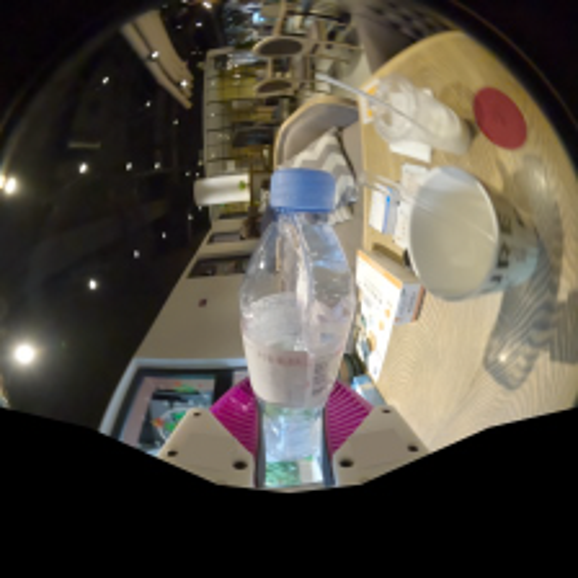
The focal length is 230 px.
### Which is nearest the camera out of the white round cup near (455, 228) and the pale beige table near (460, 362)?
white round cup

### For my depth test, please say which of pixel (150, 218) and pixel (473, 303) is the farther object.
pixel (150, 218)

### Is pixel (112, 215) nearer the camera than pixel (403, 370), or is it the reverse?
pixel (403, 370)

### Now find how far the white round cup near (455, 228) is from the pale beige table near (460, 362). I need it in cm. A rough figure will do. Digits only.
19

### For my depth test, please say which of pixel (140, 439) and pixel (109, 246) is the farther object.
pixel (109, 246)

